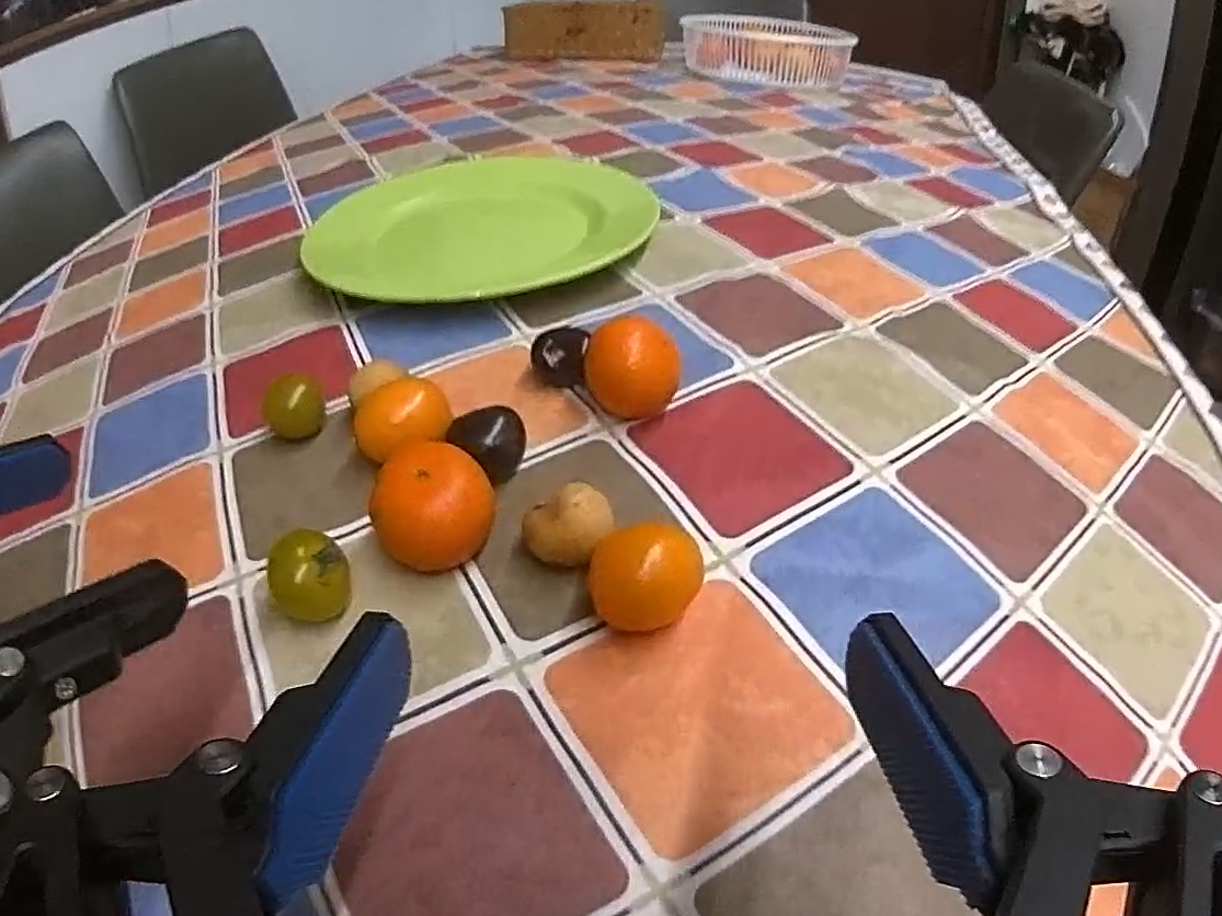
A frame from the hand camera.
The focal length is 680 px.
Prompt: Would the small orange fruit at column 646, row 569 go between two walls 1 centimeter apart?
[A] Yes [B] No
Response: B

Prompt: Now find how far the green plate at column 487, row 228 is from the small orange fruit at column 646, row 569.
[A] 30 centimeters [B] 14 centimeters
Response: A

